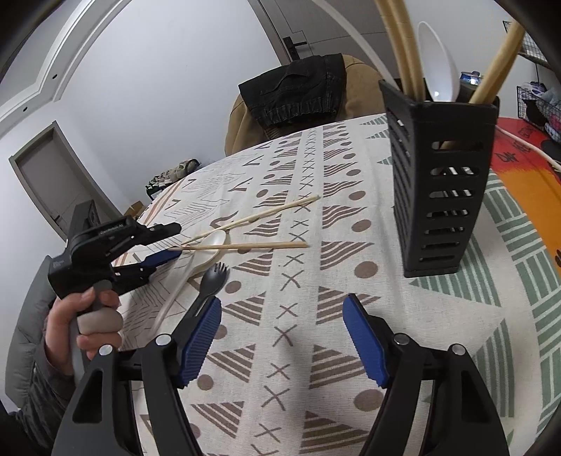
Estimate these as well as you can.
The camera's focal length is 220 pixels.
Does pixel (205, 281) sit beyond the 13 inches mark from the camera?
(A) Yes (B) No
B
Next: pixel (465, 239) or pixel (126, 181), which is closer to the camera?
(A) pixel (465, 239) (B) pixel (126, 181)
A
Depth estimate for pixel (440, 172), please.
(A) 5.2 inches (B) 1.8 inches (C) 1.0 inches (D) 3.0 inches
D
distance camera pixel (300, 290)
(A) 4.0 inches (B) 6.6 inches
B
Work out how far pixel (142, 227) is from the camera's viewpoint.
(A) 4.4 inches (B) 28.4 inches (C) 8.2 inches (D) 15.2 inches
C
